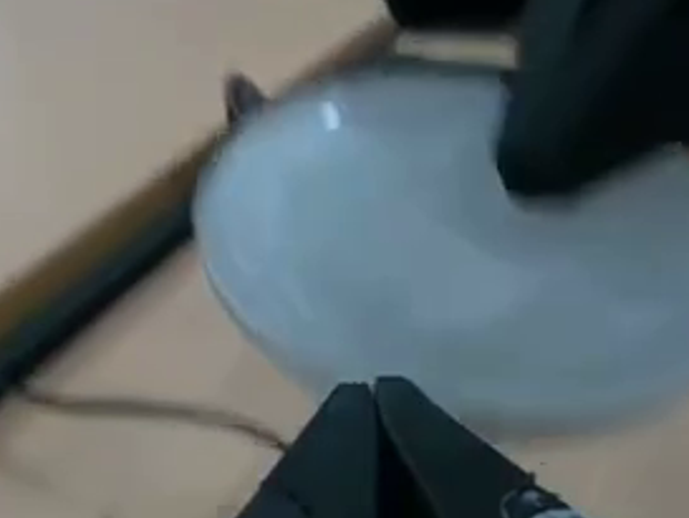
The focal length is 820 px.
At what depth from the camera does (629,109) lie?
113 mm

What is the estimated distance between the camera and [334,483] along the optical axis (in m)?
0.07

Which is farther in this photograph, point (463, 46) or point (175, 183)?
point (463, 46)

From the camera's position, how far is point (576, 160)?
0.11 m

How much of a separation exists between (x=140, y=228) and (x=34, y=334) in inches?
5.43

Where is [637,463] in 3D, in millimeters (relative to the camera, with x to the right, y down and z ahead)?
(108, 76, 307)

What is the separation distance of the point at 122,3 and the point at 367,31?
12.40 inches

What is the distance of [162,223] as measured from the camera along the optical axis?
0.47 meters

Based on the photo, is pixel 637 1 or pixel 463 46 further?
pixel 463 46

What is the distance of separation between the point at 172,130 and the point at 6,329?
225 millimetres

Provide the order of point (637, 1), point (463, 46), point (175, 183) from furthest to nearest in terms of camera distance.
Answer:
point (463, 46)
point (175, 183)
point (637, 1)

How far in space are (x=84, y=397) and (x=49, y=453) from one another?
3.4 centimetres

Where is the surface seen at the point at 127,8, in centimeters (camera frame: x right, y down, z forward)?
(-23.7, -27.2, 88.5)

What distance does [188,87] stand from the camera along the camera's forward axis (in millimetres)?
662

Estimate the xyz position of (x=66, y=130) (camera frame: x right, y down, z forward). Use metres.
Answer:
(-0.209, -0.096, 0.605)

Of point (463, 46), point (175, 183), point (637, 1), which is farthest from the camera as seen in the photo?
point (463, 46)

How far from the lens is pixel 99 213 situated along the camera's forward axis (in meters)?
0.49

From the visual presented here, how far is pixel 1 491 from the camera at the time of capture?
0.31 meters

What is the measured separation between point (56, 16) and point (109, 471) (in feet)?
2.31

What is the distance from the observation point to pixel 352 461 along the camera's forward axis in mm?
80

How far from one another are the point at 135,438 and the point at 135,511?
0.04 meters

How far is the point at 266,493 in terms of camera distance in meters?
0.07
